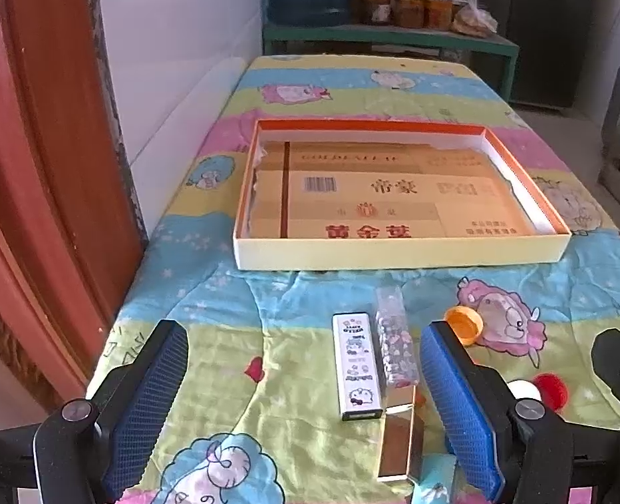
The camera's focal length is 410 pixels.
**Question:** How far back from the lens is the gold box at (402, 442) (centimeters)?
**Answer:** 21.5 cm

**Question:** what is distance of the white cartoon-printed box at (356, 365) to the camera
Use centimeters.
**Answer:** 26.0 cm

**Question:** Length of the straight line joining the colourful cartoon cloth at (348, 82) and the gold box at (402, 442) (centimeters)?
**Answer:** 64.5 cm

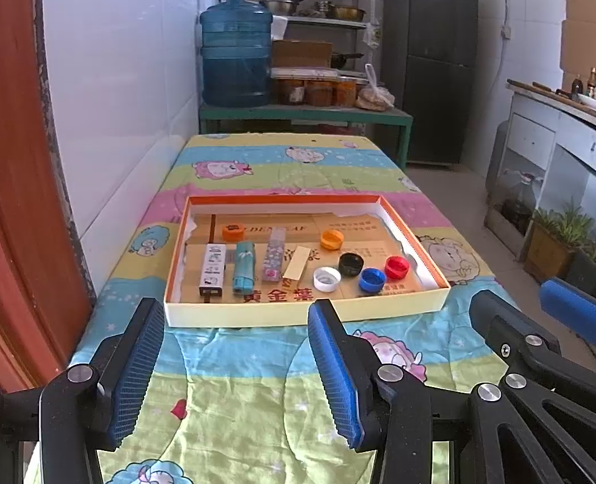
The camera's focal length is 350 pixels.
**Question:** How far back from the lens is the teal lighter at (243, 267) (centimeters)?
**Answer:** 39.0 cm

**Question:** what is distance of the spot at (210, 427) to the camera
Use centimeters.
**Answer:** 23.9 cm

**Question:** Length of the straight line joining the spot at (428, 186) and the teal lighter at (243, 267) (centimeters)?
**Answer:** 193.2 cm

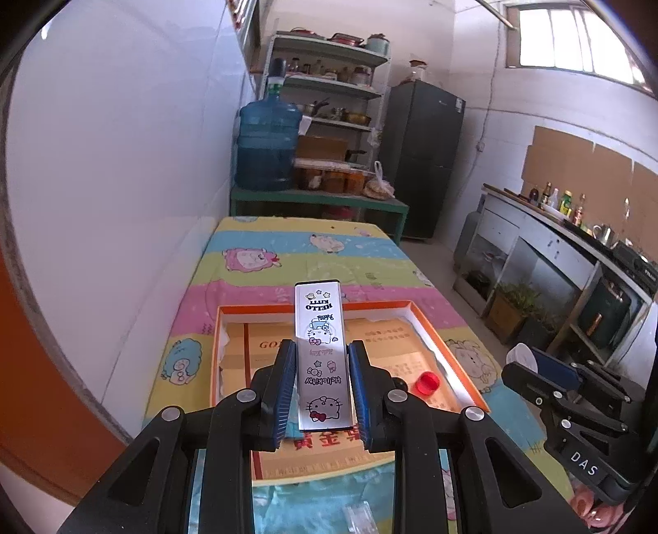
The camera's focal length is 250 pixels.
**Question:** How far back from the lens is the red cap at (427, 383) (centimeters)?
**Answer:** 28.9 cm

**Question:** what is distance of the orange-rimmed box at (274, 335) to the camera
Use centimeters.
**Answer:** 33.8 cm

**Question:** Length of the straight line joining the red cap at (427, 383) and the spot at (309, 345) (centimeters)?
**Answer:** 24.0 cm

